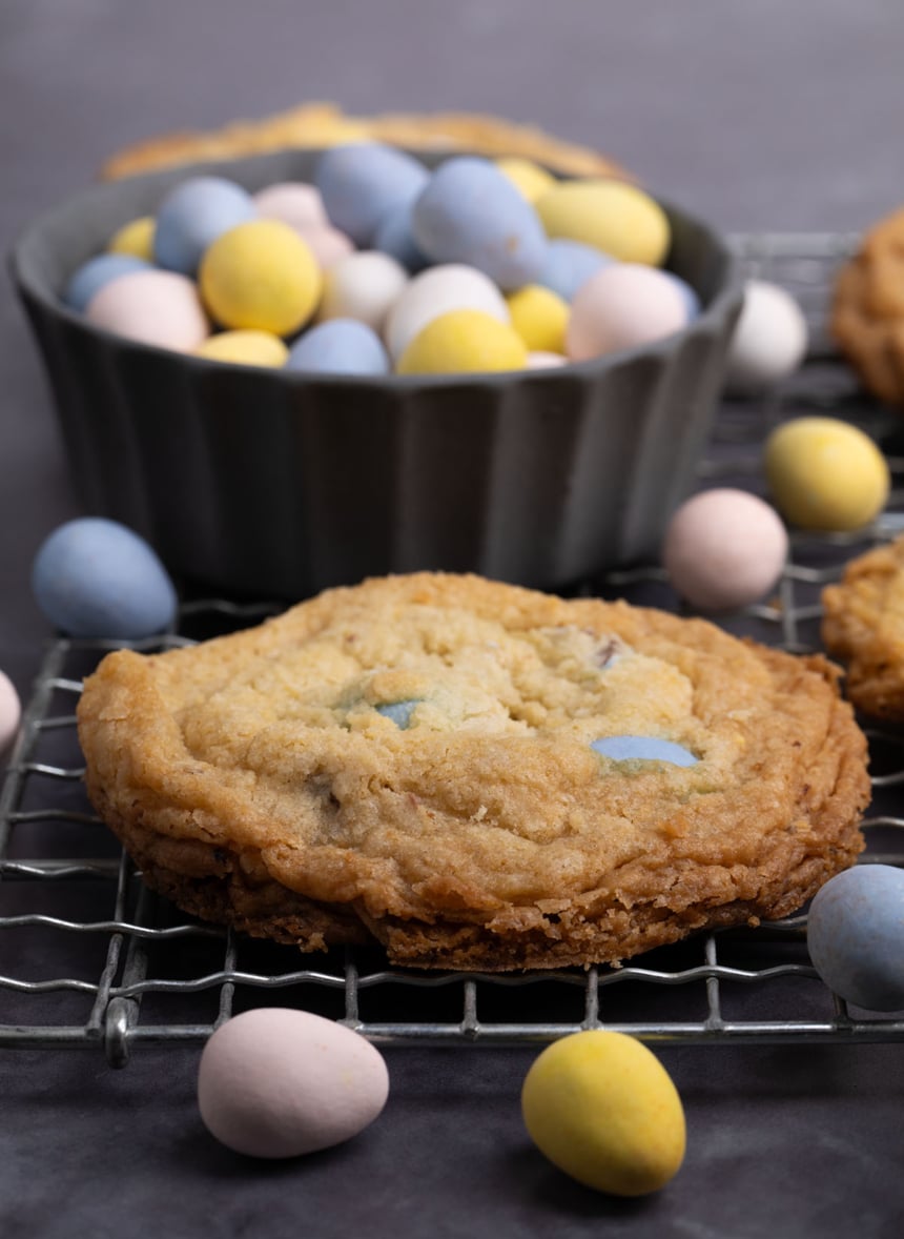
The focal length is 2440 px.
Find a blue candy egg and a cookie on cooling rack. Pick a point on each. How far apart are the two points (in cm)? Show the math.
Blue candy egg: pixel (102, 582), depth ≈ 36.0 cm
Cookie on cooling rack: pixel (474, 772), depth ≈ 30.4 cm
Offset in the image plane ≈ 6.0 cm
Depth offset = 36.0 − 30.4 = 5.6 cm
Distance = √(offset in the image plane² + depth offset²) = √(6.0² + 5.6²) = 8.2 cm
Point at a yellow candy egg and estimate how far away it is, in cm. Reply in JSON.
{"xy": [605, 1113], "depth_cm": 27.2}
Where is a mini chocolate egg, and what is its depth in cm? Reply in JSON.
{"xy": [287, 1081], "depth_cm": 27.5}
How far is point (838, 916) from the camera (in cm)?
29.1
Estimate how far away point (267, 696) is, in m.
0.323
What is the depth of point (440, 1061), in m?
0.295
